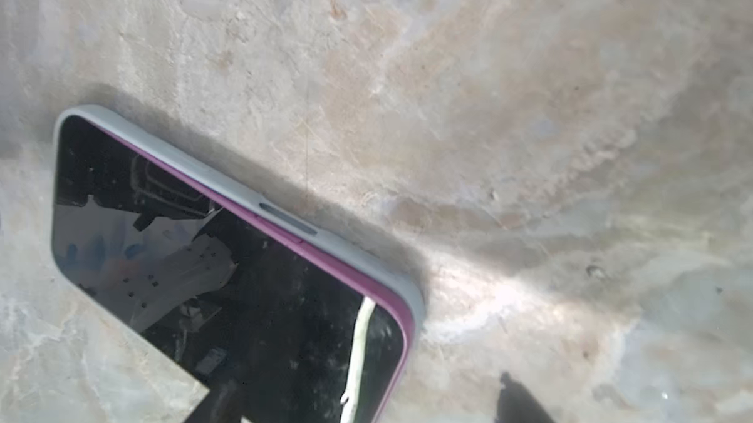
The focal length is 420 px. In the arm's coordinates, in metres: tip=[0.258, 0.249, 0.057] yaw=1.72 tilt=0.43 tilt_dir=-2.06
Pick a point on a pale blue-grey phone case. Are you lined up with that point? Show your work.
Pale blue-grey phone case: at (188, 164)
Going straight down, the gripper lands at: (398, 333)
Offset right in the image ≈ -0.080 m
Offset up in the image ≈ 0.038 m
Image right, in the arm's axes = (cos(yaw), sin(yaw)) = (cos(1.72), sin(1.72)) = (-0.149, 0.989)
Image up, in the arm's axes = (-sin(yaw), cos(yaw)) = (-0.989, -0.149)
Move = offset right · image right + offset up · image up = -0.080 · (-0.149, 0.989) + 0.038 · (-0.989, -0.149) = (-0.026, -0.085) m
Target = tip + move = (0.258, 0.249) + (-0.026, -0.085) = (0.232, 0.164) m
Distance to move = √((-0.026)² + (-0.085)²) = 0.089 m
Lined up (within 0.02 m)? 0.089 ≥ 0.02, so no
